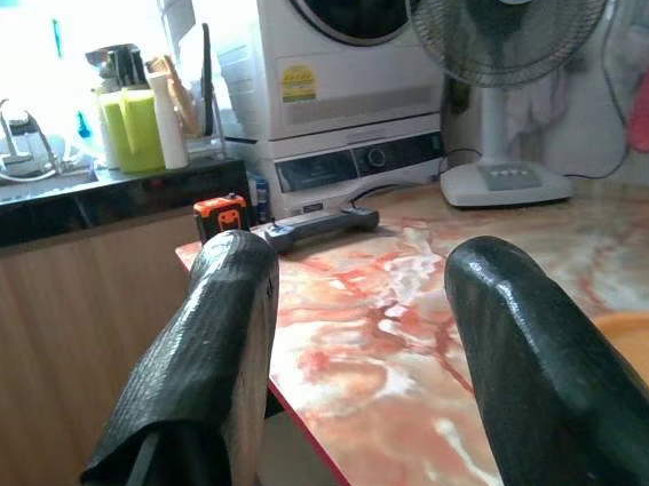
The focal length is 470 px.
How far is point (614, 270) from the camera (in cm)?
56.1
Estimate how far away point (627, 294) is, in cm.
50.2
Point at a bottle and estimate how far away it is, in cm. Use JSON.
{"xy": [171, 136], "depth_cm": 116.1}
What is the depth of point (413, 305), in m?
0.53
